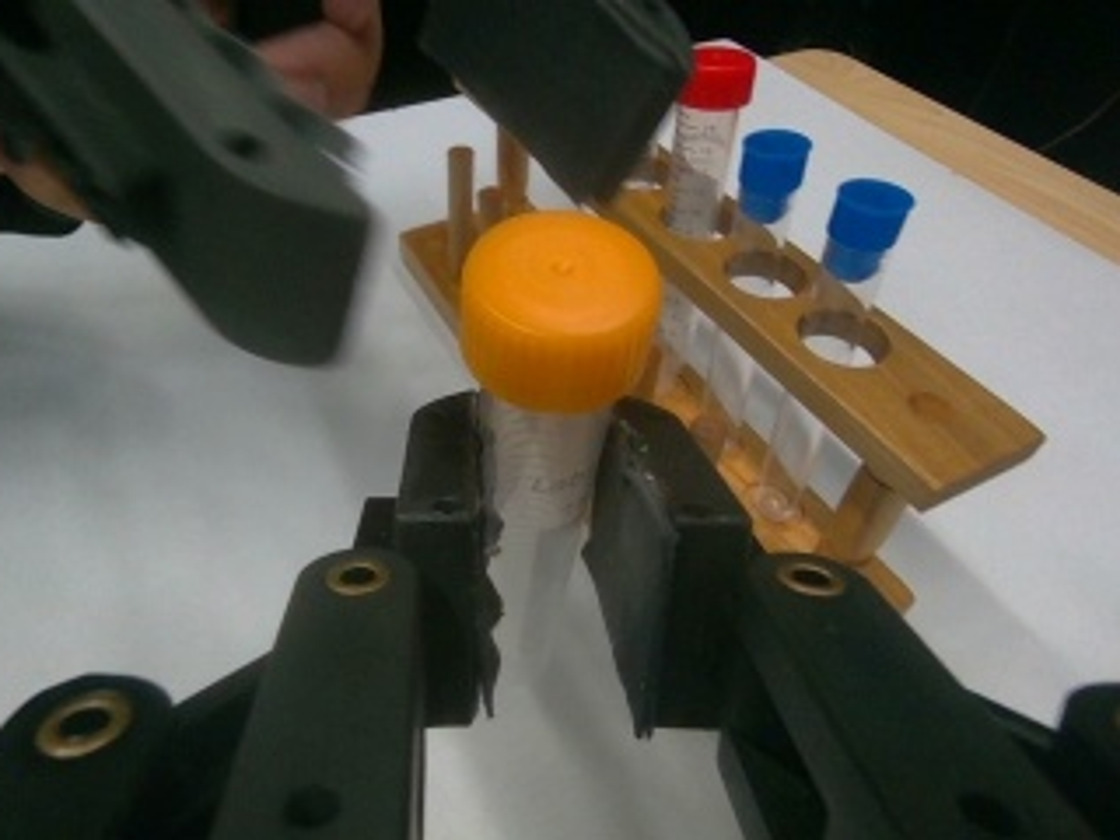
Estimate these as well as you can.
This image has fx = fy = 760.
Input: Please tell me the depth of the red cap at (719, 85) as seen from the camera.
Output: approx. 8 in
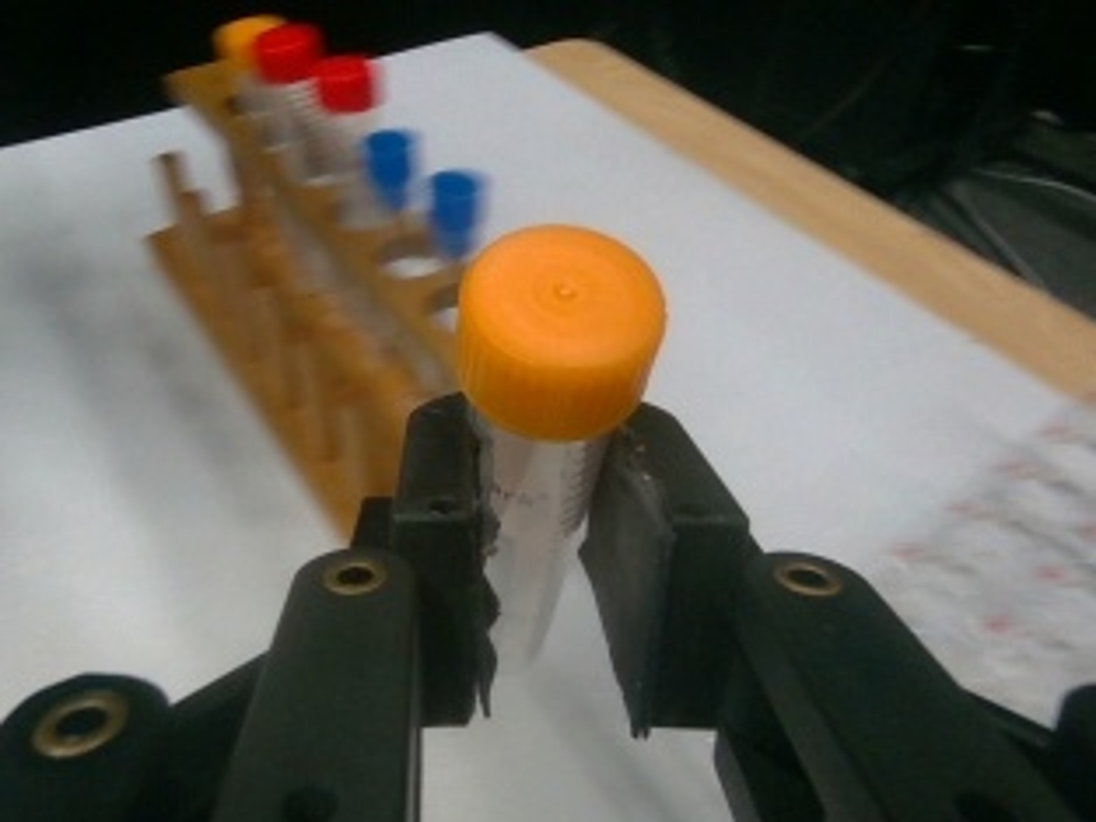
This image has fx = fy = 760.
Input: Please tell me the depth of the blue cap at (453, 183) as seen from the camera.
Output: approx. 8 in
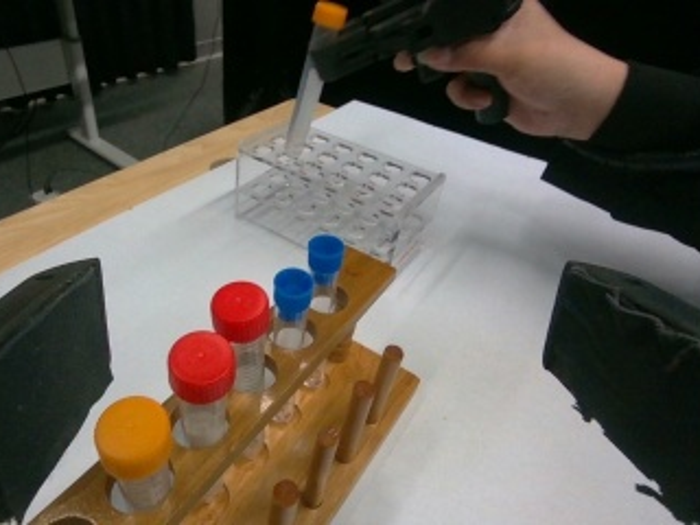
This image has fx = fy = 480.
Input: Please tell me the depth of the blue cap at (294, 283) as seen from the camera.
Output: approx. 8 in
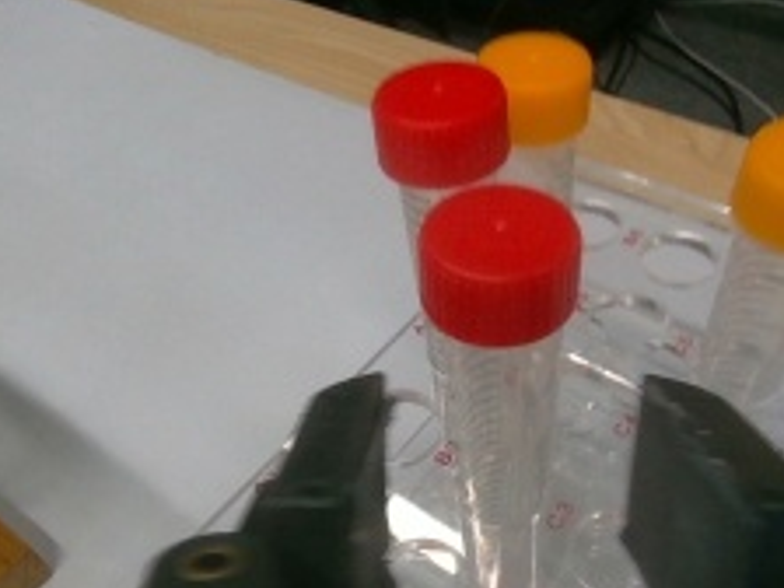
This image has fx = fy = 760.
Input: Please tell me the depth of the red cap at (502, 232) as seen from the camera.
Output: approx. 4 in
